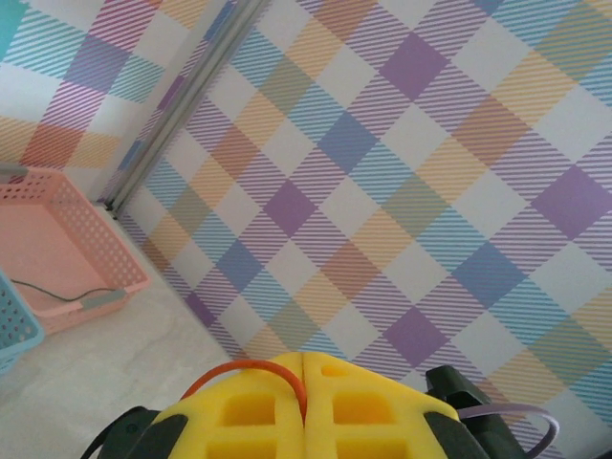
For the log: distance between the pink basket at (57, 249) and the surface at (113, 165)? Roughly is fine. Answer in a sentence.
They're about 10 in apart.
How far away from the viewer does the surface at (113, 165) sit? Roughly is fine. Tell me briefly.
33 in, roughly.
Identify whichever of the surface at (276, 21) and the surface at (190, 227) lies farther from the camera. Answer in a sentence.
The surface at (190, 227), it's more distant.
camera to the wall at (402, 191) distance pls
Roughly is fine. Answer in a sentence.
It's roughly 27 in from the lens.
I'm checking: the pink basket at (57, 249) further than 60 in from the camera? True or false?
False
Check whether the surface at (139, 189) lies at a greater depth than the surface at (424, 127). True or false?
True
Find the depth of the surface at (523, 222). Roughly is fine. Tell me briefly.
25 in.
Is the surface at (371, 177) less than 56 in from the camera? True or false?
True
